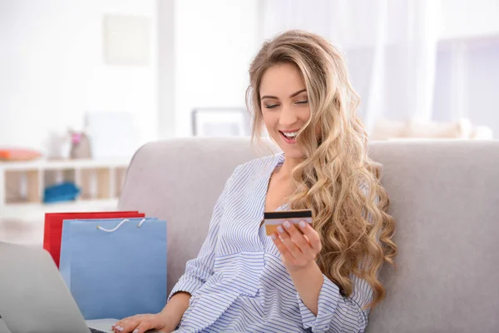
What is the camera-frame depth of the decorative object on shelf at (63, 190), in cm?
536.3
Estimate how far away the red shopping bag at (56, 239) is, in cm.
173.8
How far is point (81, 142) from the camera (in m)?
5.555
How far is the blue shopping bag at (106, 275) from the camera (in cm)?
170.8
